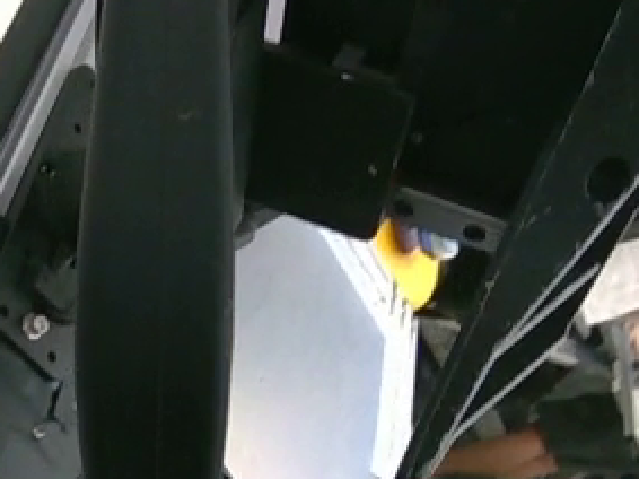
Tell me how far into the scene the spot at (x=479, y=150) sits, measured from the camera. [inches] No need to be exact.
9
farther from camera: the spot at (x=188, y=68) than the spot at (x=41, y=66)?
No
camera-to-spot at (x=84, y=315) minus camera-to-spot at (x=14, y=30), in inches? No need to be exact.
-17
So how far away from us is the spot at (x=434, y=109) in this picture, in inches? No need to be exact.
9
